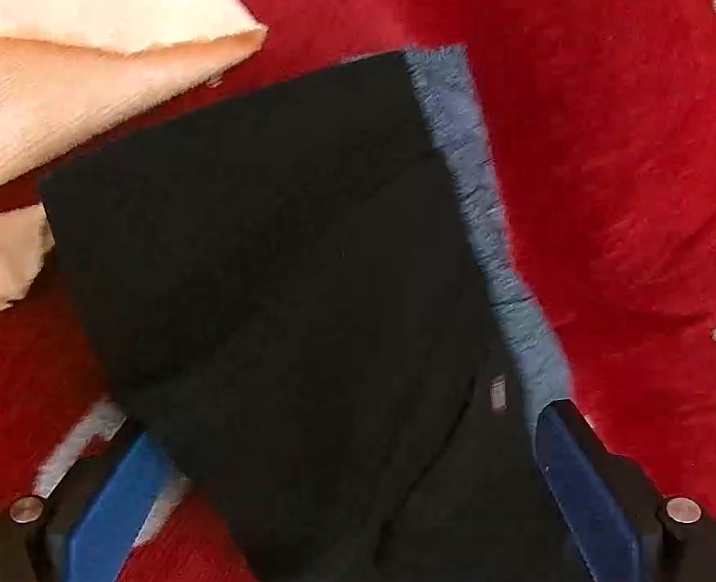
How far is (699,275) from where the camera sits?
0.264 meters

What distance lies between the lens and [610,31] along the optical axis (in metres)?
0.208

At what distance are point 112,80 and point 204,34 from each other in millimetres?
34

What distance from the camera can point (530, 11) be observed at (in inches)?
8.62

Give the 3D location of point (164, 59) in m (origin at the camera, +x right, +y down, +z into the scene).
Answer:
(-0.048, -0.056, 0.108)

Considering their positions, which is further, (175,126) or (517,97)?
(517,97)

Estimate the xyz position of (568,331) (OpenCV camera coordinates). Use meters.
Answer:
(0.145, 0.029, 0.326)

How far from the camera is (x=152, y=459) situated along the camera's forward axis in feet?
0.311

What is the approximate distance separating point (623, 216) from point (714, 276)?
7.8 centimetres

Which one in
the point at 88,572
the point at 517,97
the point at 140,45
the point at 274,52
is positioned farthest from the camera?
the point at 517,97

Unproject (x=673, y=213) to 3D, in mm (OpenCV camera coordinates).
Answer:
(184, -43, 250)

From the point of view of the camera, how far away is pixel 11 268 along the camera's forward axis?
78 millimetres

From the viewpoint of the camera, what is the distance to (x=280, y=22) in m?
0.164

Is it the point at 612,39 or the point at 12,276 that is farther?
the point at 612,39

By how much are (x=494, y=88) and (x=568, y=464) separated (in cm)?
21.9

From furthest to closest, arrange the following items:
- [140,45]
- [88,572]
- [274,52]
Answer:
[274,52], [140,45], [88,572]

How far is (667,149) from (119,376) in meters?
0.276

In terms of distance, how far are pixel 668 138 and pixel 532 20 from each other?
3.87 inches

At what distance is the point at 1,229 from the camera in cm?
7.7

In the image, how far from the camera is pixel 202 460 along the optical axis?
106 millimetres

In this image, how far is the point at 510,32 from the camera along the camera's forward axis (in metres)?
0.230

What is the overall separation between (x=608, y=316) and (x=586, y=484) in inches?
10.05

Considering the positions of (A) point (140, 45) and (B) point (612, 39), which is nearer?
(A) point (140, 45)
